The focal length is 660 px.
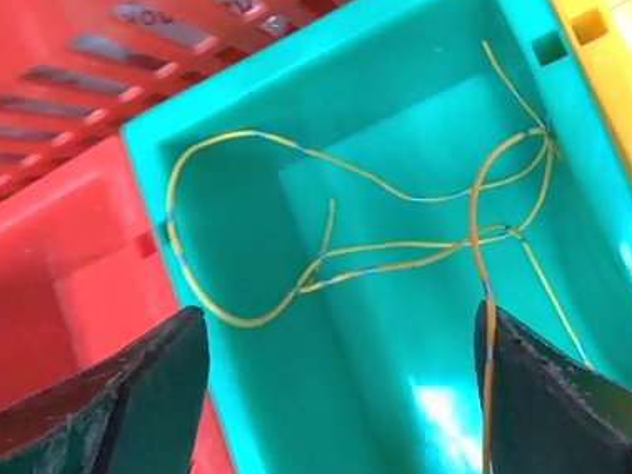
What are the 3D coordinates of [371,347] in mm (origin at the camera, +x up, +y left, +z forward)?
(-41, -21, 244)

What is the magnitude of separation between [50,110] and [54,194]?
1.03 inches

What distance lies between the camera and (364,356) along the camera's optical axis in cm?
24.5

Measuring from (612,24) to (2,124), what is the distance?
0.526 feet

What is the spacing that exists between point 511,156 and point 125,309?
6.80 inches

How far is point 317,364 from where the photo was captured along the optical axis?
0.222m

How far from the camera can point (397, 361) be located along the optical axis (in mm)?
240

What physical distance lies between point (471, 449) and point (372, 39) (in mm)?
147

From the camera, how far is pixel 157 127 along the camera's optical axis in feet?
0.617

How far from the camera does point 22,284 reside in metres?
0.276

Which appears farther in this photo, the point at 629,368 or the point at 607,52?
the point at 629,368

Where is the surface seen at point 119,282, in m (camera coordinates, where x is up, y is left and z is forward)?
(-0.020, 0.085, 0.288)

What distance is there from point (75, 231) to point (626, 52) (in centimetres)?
18.8

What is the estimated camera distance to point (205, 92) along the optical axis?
0.599 feet

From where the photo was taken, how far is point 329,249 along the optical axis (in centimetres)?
25.0

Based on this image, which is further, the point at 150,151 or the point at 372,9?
the point at 150,151

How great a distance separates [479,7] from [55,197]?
0.452ft

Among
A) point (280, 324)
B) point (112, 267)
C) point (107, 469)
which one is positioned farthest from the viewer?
point (112, 267)

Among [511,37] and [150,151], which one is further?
[150,151]

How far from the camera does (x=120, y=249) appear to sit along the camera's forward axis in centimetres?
28.8

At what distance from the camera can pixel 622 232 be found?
142 millimetres

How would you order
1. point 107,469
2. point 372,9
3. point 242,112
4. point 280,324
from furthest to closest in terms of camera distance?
1. point 280,324
2. point 242,112
3. point 372,9
4. point 107,469

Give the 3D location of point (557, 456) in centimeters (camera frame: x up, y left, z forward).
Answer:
(-3.1, -3.4, 9.0)
